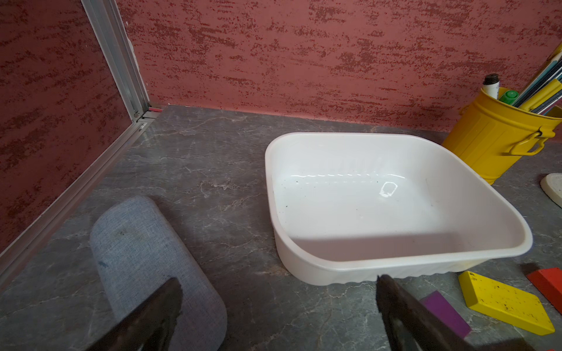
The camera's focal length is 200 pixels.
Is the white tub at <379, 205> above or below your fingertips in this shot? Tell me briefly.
The white tub at <379, 205> appears above the fingertips in the shot.

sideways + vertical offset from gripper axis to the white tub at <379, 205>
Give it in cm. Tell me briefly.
The gripper should go 13.4 cm right and 6.6 cm down.

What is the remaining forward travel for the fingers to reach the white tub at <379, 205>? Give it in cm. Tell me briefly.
Estimated 15.4 cm.

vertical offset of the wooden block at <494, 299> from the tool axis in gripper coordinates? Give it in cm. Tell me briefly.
Move 9.2 cm down.

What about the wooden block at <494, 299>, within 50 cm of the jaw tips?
yes

